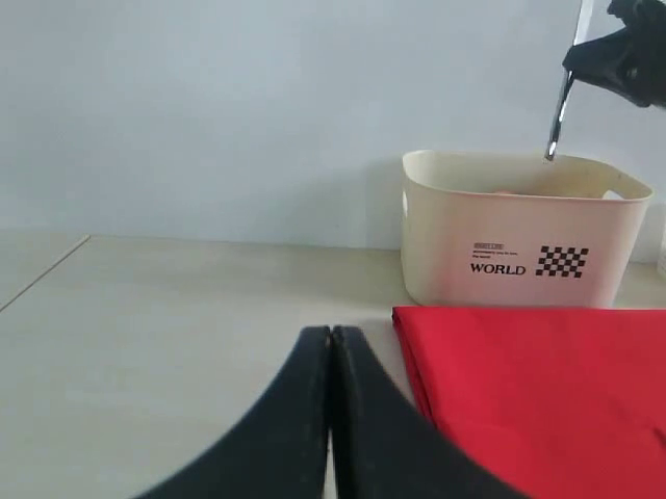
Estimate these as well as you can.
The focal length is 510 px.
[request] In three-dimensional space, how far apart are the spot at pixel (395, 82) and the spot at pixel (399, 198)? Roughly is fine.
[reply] Straight line: 15 cm.
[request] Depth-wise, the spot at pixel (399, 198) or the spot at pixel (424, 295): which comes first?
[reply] The spot at pixel (424, 295) sits closer.
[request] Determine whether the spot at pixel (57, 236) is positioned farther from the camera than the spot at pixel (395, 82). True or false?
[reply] True.
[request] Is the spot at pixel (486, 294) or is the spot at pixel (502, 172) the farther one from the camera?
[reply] My answer is the spot at pixel (502, 172).
